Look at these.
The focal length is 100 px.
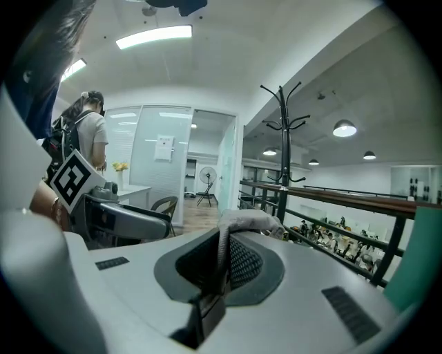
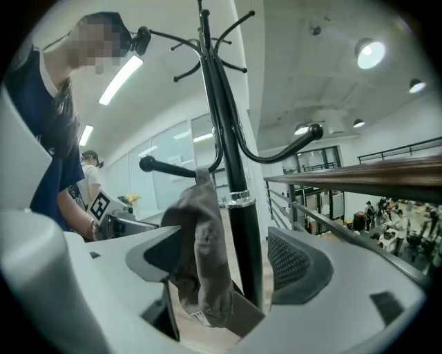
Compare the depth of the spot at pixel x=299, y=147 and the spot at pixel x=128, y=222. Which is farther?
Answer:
The spot at pixel x=128, y=222.
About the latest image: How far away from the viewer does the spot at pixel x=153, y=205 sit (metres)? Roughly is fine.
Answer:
2.1 m.
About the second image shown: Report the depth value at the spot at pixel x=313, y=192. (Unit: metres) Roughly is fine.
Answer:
3.9 m.
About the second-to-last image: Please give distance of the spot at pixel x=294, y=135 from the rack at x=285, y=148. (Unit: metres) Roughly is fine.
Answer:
4.6 m.
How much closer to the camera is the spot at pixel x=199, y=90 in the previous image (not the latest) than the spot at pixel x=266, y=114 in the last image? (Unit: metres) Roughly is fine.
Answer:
1.4 m.
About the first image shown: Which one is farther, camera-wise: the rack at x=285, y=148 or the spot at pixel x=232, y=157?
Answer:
The spot at pixel x=232, y=157.
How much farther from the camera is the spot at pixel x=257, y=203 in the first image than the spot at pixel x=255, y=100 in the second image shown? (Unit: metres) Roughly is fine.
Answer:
4.6 m.
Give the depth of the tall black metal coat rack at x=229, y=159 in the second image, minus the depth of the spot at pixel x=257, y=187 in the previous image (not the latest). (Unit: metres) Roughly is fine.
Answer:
-1.3 m.
